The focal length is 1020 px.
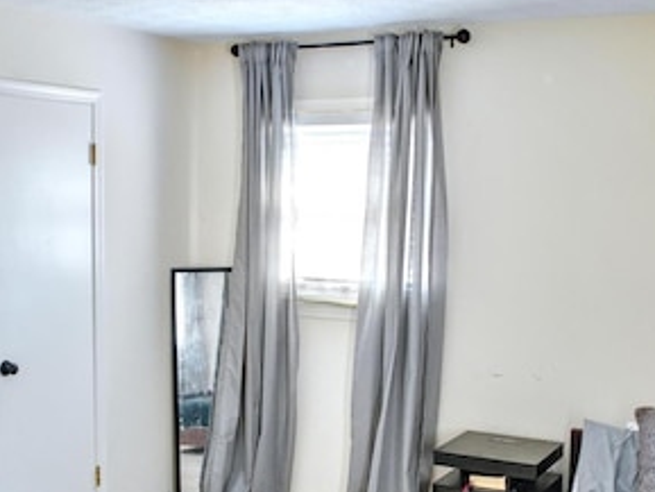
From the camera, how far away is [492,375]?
15.1ft

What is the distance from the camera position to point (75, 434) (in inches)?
181

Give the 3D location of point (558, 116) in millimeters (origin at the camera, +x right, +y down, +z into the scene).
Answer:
(1001, -557, 4468)

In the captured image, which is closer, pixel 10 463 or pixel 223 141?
pixel 10 463

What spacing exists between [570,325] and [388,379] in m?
0.85

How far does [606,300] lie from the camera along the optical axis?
4364mm

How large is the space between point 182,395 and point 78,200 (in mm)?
1193

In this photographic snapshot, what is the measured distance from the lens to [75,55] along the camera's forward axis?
14.9 ft

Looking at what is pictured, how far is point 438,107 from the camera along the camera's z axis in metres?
4.65

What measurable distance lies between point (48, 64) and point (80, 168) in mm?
479

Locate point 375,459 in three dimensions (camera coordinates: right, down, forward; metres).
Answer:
(0.22, 0.98, 4.67)

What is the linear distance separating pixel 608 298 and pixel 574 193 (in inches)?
18.6

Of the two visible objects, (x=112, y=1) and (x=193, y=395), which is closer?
(x=112, y=1)

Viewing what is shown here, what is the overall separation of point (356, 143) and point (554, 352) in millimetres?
1373

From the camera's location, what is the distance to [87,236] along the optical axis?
4650 millimetres

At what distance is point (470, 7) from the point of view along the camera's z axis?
4.17 meters

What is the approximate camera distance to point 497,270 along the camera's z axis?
15.1ft

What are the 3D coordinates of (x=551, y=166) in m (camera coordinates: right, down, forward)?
(0.98, -0.34, 4.48)

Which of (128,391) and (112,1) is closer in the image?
(112,1)

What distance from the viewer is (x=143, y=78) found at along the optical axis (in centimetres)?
497

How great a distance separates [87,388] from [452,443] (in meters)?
1.68
